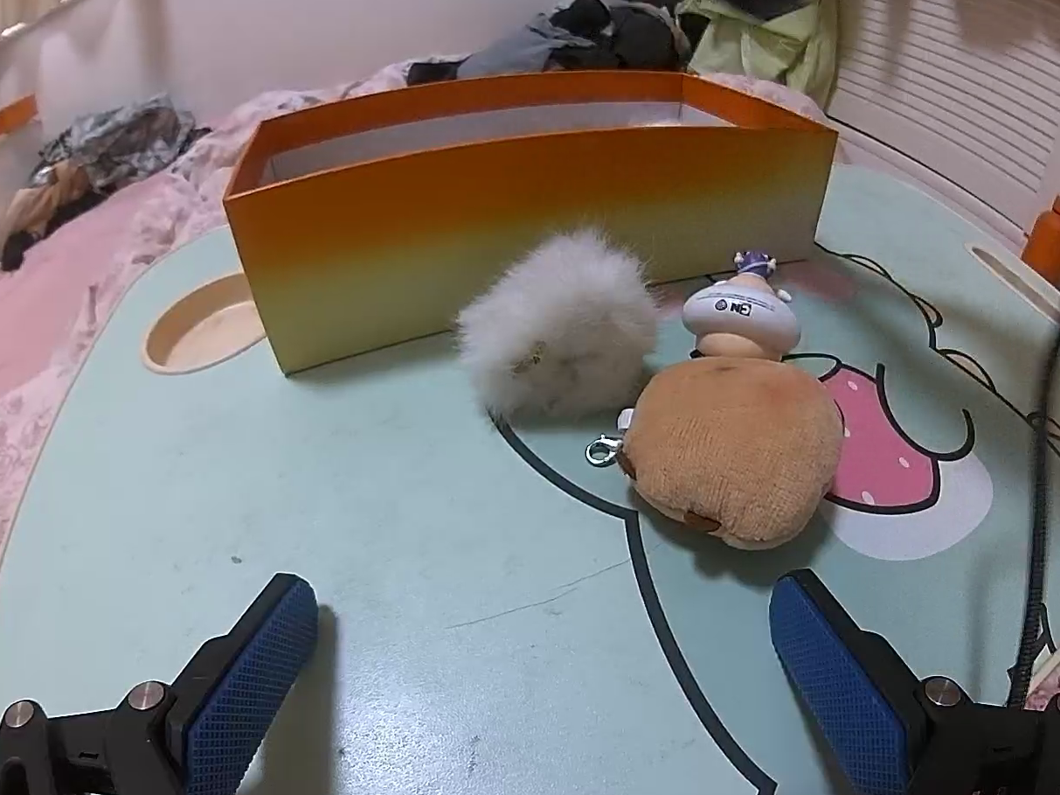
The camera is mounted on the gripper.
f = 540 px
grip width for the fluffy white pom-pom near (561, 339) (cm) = 5.3
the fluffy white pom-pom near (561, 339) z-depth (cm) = 13.1
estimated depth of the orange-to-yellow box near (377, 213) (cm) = 14.0
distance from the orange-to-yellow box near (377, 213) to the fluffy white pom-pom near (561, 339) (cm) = 6.6
